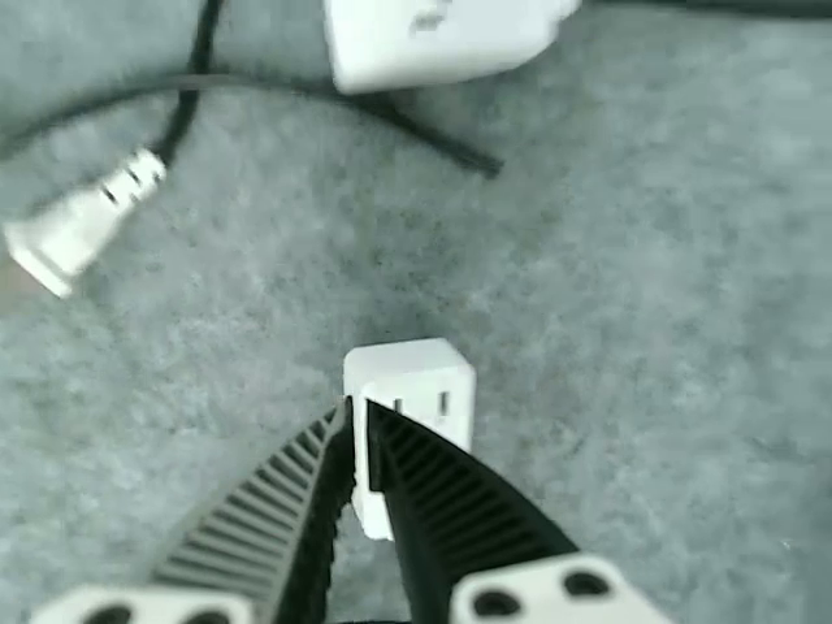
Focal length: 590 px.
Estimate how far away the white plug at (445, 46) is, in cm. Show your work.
Real size ~ 5.0 cm
Edge pixels: (329, 46), (546, 46)
Size in pixels = 546 - 329 = 217 px
Distance = focal length * real size / size in pixels = 590 * 5.0 / 217 = 13.6 cm
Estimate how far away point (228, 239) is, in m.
0.15
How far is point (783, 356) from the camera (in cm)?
16.3
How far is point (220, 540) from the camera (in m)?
0.08
